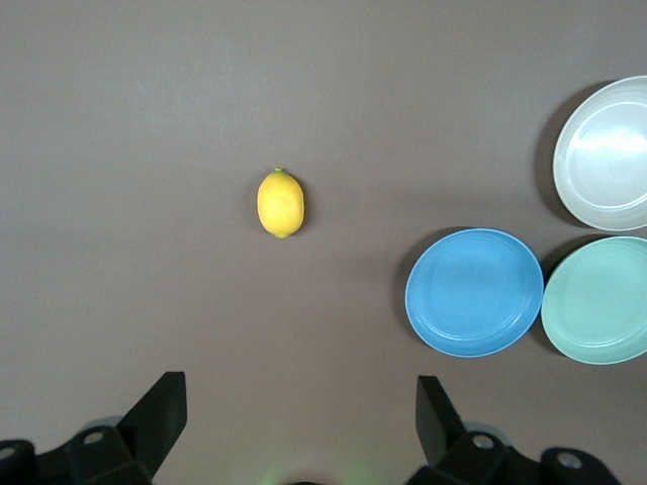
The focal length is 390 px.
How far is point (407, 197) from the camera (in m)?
0.555
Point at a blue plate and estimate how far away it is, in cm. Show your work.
Pixel: (475, 285)
Opposite edges: (405, 293), (542, 293)
Apparent span = 542 - 405 = 137 px
Real span ≈ 19.4 cm
Depth = focal length × real span / apparent span = 390 × 19.4 / 137 = 55.2 cm
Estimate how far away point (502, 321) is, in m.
0.587
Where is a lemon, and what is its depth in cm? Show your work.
Pixel: (281, 209)
Opposite edges: (281, 169), (281, 237)
Apparent span = 237 - 169 = 68 px
Real span ≈ 9.2 cm
Depth = focal length × real span / apparent span = 390 × 9.2 / 68 = 52.8 cm
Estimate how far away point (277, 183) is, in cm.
50.9
